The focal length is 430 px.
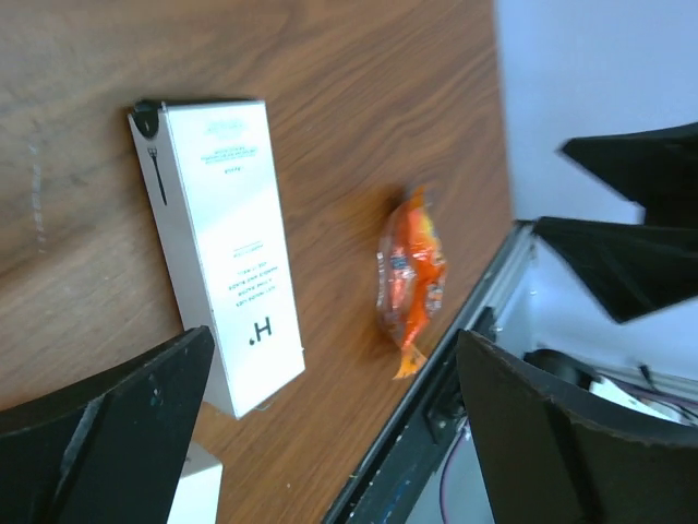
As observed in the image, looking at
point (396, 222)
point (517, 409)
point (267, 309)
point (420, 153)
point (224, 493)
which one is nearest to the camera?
point (517, 409)

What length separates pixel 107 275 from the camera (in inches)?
8.08

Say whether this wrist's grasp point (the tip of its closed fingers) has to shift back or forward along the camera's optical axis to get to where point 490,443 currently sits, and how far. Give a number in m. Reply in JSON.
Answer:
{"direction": "back", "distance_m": 0.038}

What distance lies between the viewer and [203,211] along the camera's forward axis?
0.20 metres

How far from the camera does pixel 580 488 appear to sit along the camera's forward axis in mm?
68

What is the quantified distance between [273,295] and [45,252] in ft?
0.36

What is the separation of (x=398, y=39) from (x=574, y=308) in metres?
0.61

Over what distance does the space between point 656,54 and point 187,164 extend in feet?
1.81

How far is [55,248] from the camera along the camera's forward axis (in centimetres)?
18.7

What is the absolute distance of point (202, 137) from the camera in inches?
7.69

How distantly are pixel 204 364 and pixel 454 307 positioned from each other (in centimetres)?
43.2

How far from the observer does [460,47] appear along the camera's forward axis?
0.45 m

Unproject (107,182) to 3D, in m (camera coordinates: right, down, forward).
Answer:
(-0.118, -0.039, 0.199)

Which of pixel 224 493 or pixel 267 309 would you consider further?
pixel 224 493

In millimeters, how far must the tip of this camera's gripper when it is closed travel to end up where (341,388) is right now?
239

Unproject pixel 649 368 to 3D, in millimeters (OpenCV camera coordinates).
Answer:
(520, 182, 744)

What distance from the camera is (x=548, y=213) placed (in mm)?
683

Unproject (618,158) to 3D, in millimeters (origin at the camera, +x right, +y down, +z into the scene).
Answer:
(189, -77, 303)

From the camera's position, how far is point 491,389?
109 mm

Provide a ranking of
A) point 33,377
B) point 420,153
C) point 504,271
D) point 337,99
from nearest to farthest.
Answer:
1. point 33,377
2. point 337,99
3. point 420,153
4. point 504,271

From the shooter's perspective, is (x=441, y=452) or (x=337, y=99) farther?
(x=441, y=452)

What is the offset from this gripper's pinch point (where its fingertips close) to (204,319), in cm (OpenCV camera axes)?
(-7.1, 0.4, 7.3)

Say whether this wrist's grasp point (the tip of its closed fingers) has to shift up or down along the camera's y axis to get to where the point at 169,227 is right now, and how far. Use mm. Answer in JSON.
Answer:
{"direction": "up", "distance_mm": 43}

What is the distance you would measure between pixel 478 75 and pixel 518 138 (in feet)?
0.57

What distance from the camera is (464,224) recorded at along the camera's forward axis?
52.2cm

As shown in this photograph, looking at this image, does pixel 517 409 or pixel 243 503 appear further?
pixel 243 503

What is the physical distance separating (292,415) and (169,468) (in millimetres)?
222
